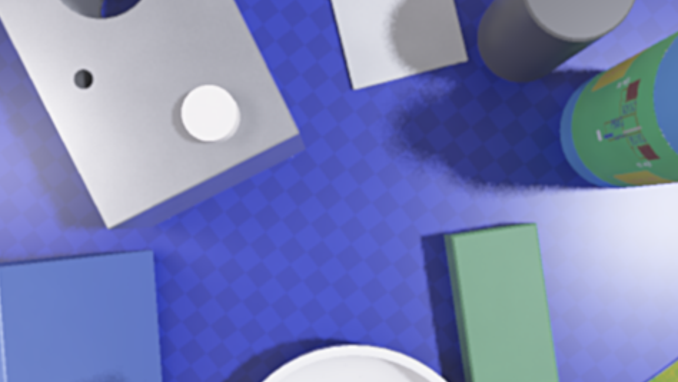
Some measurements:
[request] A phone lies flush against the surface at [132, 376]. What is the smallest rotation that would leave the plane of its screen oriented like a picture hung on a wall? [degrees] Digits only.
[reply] 16
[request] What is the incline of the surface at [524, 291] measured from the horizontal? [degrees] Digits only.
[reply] 0
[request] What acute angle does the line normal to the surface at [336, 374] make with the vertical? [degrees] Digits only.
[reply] 34
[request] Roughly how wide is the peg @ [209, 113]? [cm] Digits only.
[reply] 1.9
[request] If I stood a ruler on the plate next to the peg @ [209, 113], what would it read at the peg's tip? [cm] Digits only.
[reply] 0.9
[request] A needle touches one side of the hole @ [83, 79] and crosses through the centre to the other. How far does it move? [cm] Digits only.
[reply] 0.7
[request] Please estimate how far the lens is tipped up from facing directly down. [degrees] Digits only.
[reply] 2
